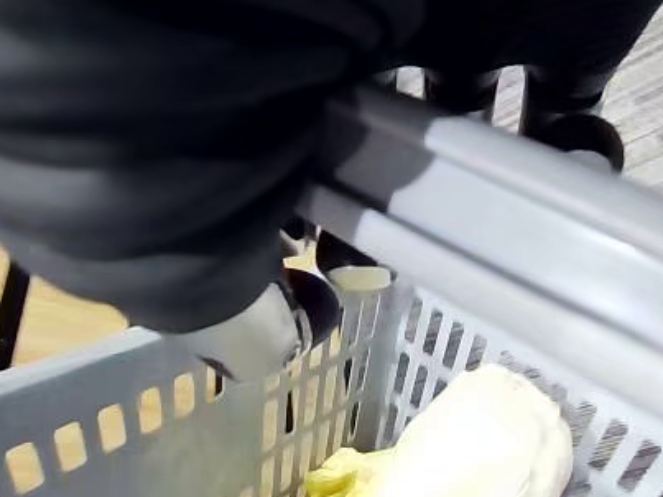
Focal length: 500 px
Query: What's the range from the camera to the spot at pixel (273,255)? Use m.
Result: 0.080 m
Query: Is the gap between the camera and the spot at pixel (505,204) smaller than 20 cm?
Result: yes
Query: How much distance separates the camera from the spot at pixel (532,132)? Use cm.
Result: 11.4 cm
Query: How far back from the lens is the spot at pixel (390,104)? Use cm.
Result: 7.1 cm
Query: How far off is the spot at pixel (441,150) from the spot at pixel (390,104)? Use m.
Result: 0.010 m
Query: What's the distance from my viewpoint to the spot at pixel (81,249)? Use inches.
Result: 2.5 in
